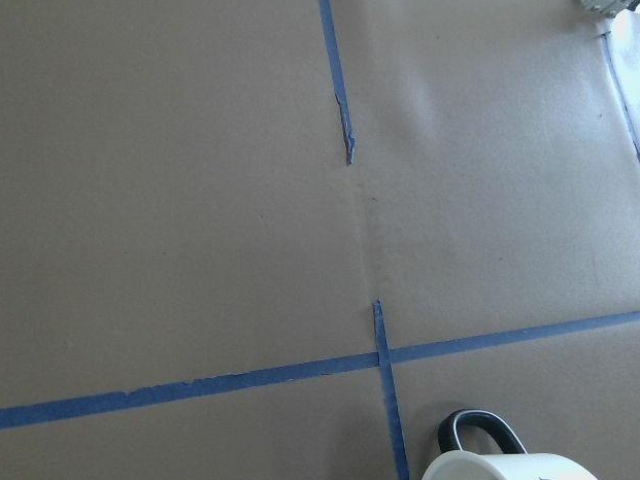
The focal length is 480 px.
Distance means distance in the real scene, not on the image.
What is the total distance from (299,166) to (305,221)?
42 mm

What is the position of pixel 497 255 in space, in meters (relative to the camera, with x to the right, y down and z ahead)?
(0.151, 0.014, 0.410)

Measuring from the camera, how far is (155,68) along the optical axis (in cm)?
32.1

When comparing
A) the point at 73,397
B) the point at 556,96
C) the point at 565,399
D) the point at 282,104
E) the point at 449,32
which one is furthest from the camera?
the point at 556,96

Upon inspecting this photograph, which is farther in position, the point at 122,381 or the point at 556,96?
the point at 556,96

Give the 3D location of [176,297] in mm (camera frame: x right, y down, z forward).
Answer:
(-86, 34, 286)

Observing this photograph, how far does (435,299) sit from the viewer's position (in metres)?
0.369

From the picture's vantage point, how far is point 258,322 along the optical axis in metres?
0.303

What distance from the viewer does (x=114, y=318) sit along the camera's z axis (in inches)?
10.56

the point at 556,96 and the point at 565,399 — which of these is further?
the point at 556,96

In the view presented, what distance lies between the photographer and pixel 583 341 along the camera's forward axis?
0.428 meters

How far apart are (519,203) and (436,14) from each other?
199mm

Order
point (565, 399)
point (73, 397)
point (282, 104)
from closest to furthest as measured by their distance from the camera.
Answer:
1. point (73, 397)
2. point (282, 104)
3. point (565, 399)

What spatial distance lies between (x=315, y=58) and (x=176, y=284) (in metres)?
0.214

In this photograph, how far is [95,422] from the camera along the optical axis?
0.821 ft

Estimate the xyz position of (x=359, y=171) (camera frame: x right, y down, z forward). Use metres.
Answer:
(0.030, -0.053, 0.371)

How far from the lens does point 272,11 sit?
377 millimetres

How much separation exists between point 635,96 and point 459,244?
0.376 m

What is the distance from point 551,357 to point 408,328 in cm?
14.6

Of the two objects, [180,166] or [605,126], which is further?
[605,126]

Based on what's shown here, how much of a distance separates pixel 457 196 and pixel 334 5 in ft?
0.634

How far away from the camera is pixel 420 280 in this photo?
14.46 inches

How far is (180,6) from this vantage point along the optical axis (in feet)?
1.125
